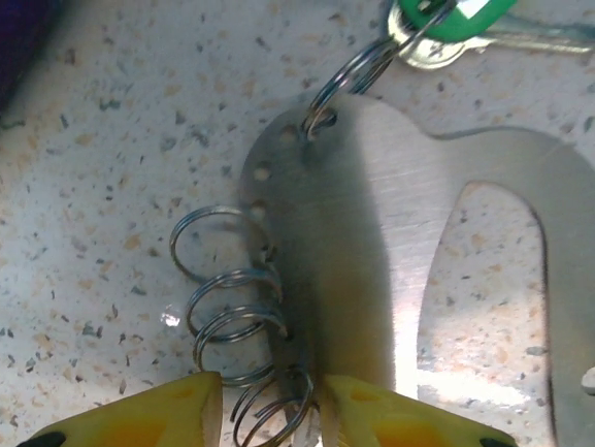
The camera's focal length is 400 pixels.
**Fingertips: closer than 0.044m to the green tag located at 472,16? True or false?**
false

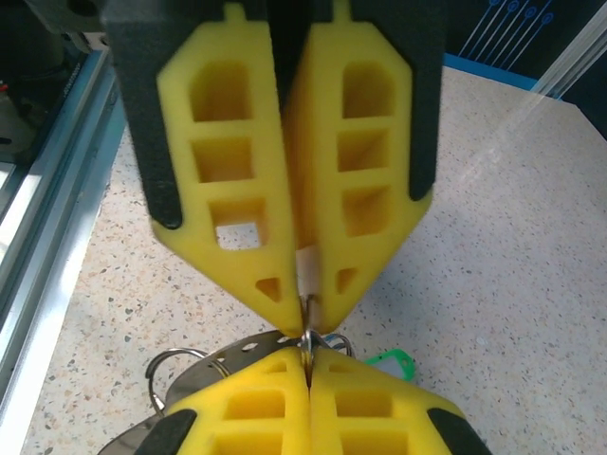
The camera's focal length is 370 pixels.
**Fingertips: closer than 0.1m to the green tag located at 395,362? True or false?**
false

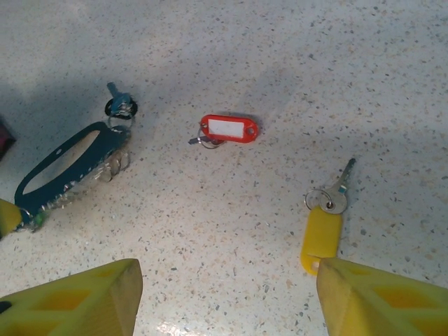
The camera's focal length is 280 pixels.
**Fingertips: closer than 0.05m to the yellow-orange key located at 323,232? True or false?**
false

